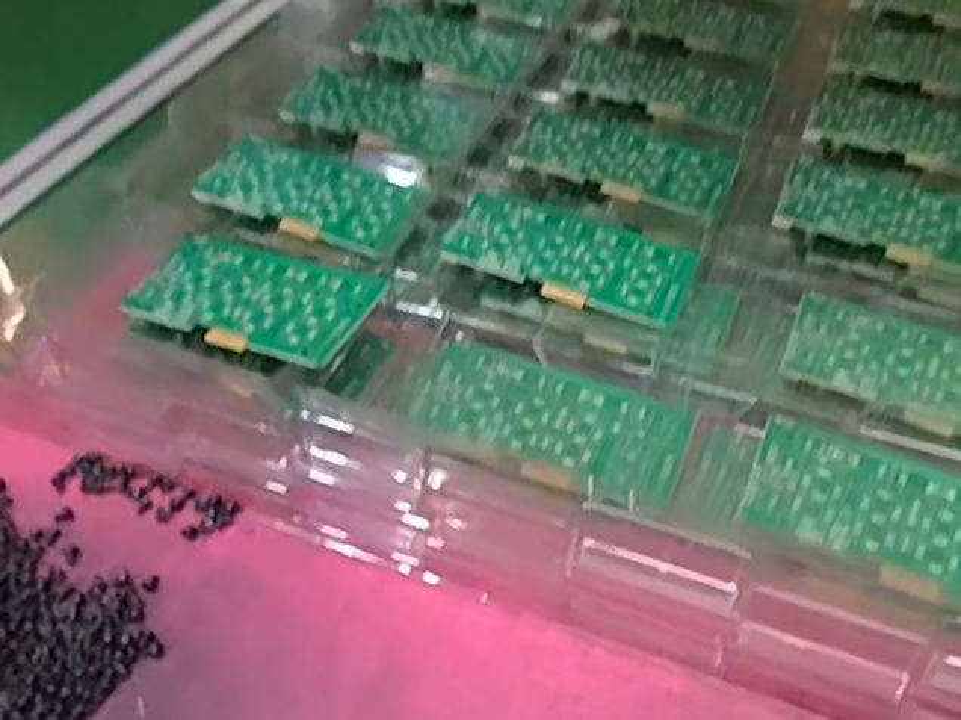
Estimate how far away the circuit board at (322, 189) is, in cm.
41.3
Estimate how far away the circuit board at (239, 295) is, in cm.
35.9
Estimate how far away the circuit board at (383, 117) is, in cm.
45.9
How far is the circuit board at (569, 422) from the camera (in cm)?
33.9
